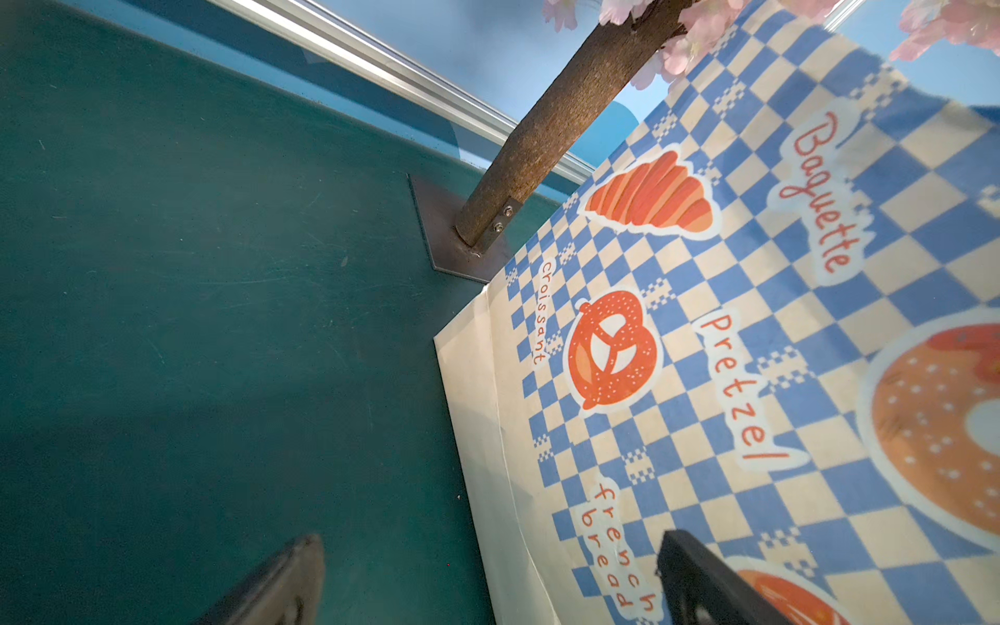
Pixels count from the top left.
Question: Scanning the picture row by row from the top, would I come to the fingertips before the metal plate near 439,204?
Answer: no

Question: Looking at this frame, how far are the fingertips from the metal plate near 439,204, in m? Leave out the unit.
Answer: 0.378

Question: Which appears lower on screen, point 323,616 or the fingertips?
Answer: point 323,616

